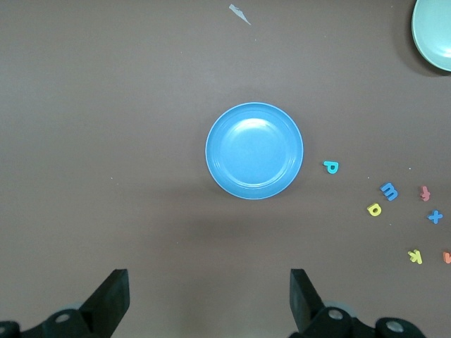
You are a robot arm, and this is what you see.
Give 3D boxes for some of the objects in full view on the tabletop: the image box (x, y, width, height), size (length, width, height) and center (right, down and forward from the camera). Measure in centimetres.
blue plate: [206, 102, 98, 97], [19.1, 19.1, 2.1], [5.9, -3.6, 56.4] cm

